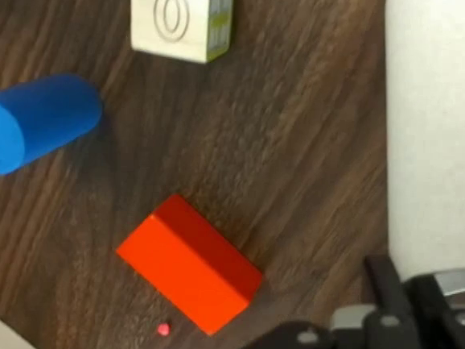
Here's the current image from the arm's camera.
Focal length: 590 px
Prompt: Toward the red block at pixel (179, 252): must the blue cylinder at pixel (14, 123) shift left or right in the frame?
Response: Right.

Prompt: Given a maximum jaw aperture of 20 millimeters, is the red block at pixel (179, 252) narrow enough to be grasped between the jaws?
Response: No.

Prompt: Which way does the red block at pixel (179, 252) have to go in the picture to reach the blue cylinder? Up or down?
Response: Up.

